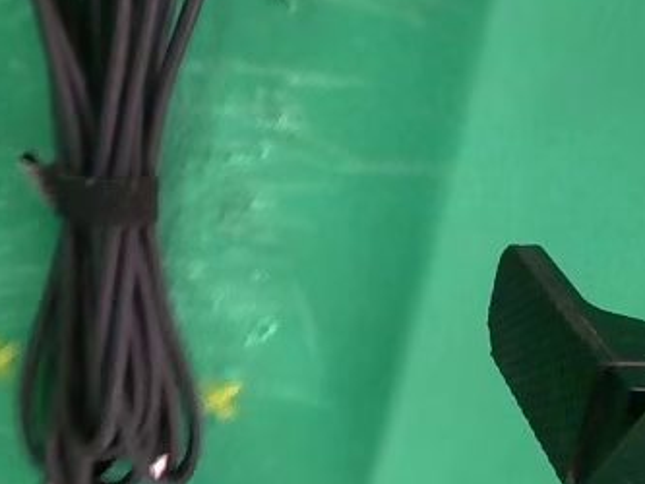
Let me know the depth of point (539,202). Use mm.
about 232 mm
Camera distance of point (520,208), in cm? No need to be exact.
about 23 cm
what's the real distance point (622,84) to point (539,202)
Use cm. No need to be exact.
about 4 cm
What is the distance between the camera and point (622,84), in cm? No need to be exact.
about 23 cm
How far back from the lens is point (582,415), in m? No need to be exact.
about 0.13 m
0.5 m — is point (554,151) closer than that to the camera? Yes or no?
yes
